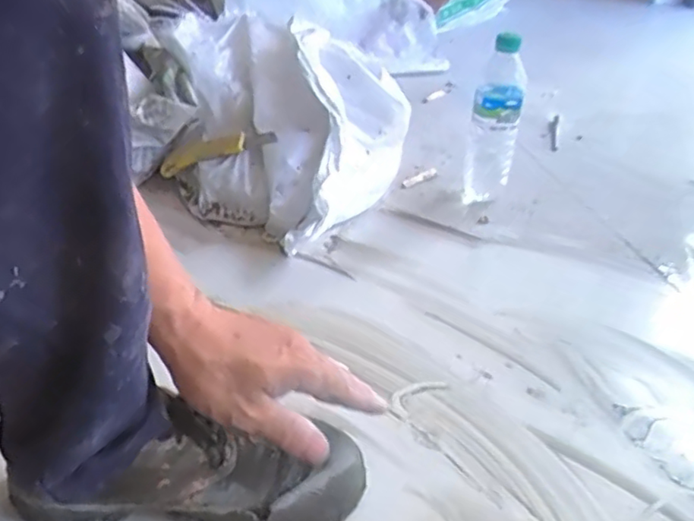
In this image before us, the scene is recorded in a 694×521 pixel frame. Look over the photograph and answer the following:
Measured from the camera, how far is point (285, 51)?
32.07 inches

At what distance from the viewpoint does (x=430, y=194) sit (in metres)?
0.86

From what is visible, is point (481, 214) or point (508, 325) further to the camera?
point (481, 214)

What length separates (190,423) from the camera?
422 mm

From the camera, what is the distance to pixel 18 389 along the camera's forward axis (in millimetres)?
339

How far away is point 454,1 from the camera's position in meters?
1.42

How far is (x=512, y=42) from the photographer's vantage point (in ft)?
2.39

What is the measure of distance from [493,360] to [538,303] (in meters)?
0.11

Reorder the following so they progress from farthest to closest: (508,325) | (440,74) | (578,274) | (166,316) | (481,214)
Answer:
(440,74) → (481,214) → (578,274) → (508,325) → (166,316)

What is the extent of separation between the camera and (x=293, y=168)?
30.15 inches

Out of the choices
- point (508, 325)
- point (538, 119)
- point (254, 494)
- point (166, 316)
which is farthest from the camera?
point (538, 119)

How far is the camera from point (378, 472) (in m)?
0.49

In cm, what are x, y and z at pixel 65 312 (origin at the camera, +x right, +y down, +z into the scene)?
(-13.5, 2.5, 29.0)

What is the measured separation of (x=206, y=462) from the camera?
416 mm

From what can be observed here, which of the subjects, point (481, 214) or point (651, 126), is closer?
point (481, 214)

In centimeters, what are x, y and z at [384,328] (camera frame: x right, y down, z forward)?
(4.0, 7.1, 63.8)

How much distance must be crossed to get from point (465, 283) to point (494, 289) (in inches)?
1.29

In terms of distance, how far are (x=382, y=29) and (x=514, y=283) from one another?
0.82 m

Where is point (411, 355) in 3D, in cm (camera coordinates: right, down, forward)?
(6.4, 9.4, 60.2)

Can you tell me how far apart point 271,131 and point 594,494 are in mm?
555

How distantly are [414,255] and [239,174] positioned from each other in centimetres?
25.4

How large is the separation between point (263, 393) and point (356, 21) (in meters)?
1.16

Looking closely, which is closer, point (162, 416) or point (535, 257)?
point (162, 416)
